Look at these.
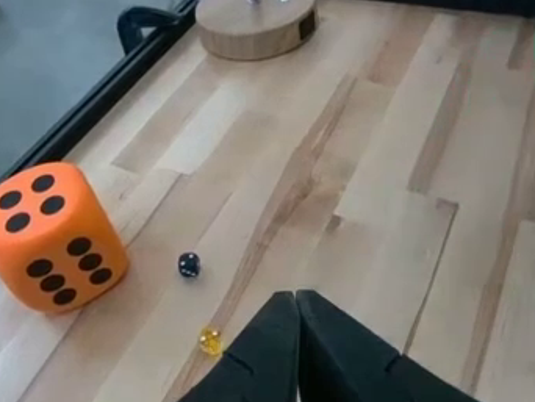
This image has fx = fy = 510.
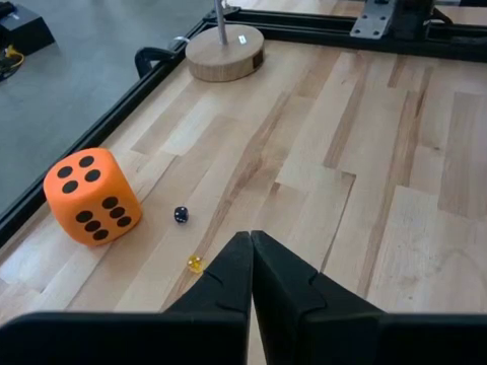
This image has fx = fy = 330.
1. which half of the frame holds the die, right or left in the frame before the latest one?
left
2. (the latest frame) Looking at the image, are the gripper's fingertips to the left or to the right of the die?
right
